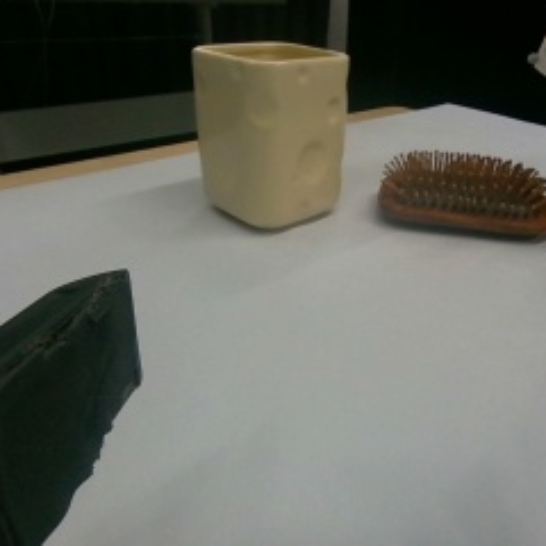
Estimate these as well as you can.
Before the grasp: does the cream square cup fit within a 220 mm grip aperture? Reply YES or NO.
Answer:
YES
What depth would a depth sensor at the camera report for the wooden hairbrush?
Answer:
about 349 mm
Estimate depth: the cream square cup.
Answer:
about 288 mm
